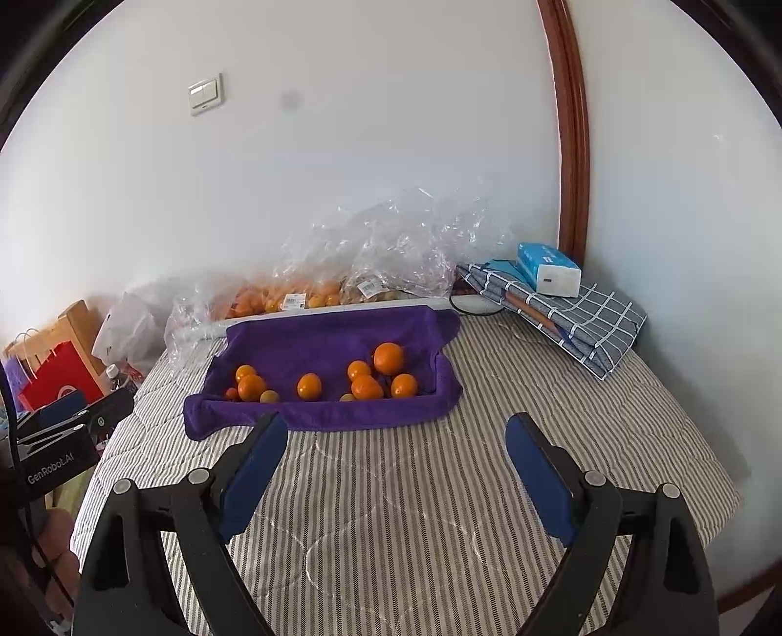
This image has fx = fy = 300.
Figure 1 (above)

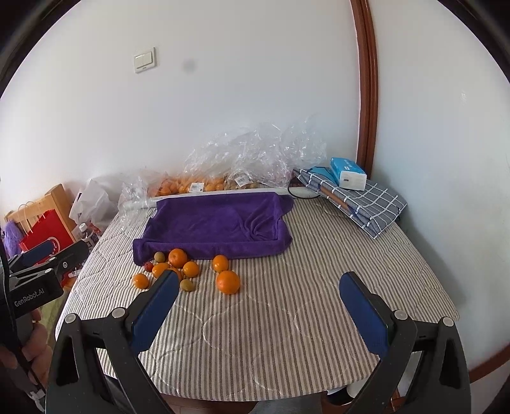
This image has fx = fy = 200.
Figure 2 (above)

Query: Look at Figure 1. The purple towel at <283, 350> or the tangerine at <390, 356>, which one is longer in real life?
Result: the purple towel
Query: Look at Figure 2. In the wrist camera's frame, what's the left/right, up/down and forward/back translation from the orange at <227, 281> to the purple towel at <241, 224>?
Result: right: 1.2 centimeters / up: 9.0 centimeters / forward: 15.7 centimeters
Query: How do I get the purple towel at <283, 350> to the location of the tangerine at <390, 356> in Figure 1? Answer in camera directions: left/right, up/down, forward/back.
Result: right: 17.9 centimeters / down: 0.1 centimeters / back: 9.3 centimeters
